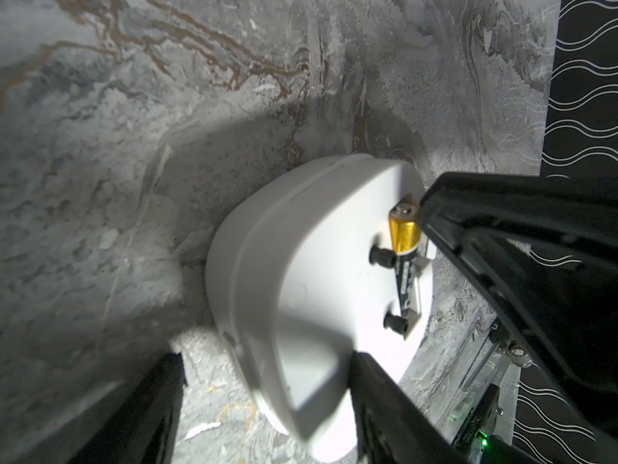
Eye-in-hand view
The distance from the camera to the alarm located at (297, 287) is 8 cm.
When pixel (339, 333) and pixel (133, 48) are compared by distance to the camera, the closer is pixel (133, 48).
The extra depth of pixel (293, 430) over pixel (33, 215) is 3 cm.
The camera is separated from the battery located at (406, 257) by 11 cm.
Comparing pixel (41, 49) and pixel (346, 399), the smaller distance from the camera belongs to pixel (41, 49).
The distance between the camera and pixel (521, 234) comes out to 9 cm.
